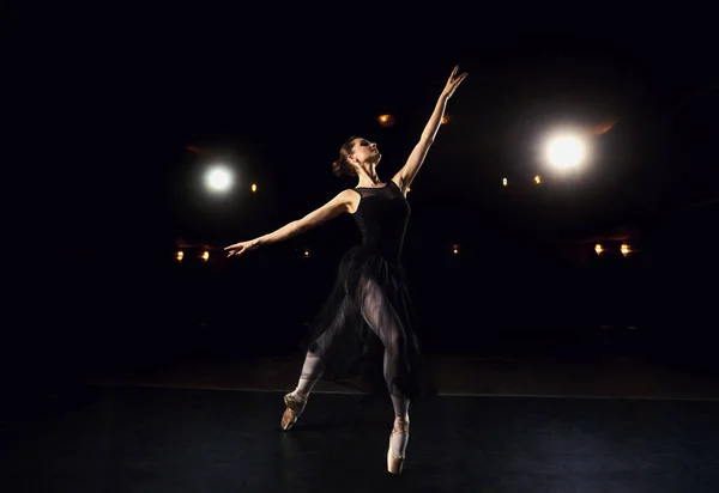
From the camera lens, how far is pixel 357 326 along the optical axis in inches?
124

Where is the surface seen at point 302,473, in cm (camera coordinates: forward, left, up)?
(252, 29, -117)

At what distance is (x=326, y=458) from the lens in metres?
2.76

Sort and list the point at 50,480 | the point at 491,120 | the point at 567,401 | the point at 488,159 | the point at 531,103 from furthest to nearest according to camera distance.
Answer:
the point at 488,159, the point at 491,120, the point at 531,103, the point at 567,401, the point at 50,480

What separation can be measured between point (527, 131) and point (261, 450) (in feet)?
35.5

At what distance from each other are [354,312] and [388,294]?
413 mm

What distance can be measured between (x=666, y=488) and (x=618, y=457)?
458mm

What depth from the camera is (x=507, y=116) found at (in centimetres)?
1138

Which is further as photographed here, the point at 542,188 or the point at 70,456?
the point at 542,188

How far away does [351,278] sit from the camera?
2943 millimetres

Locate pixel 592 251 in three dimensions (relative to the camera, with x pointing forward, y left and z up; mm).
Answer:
(16172, -7707, -178)

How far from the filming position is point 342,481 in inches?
94.9

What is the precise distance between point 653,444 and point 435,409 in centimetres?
154

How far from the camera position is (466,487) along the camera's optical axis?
7.65 ft

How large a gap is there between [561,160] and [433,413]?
476 centimetres

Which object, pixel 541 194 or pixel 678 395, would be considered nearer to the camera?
pixel 678 395

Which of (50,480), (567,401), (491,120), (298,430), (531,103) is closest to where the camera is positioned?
(50,480)

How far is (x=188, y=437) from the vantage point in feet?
10.5

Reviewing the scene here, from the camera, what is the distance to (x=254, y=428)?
3396 mm

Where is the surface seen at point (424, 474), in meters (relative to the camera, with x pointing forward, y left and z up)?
(2.51, -0.34, -1.17)

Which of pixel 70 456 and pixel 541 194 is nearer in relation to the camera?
pixel 70 456

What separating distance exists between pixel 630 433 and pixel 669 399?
1.40 metres

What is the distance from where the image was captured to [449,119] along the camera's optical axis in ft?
37.2
